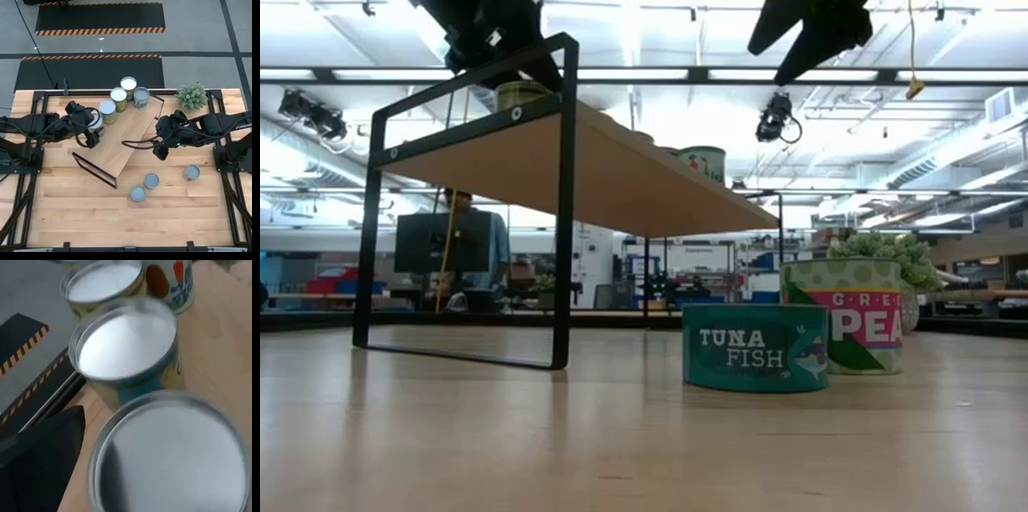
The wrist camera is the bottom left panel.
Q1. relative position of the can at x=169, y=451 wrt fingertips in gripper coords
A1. In gripper coordinates, the offset from the fingertips to the can at x=169, y=451 is 4 mm to the left, 9 mm down and 9 mm back.

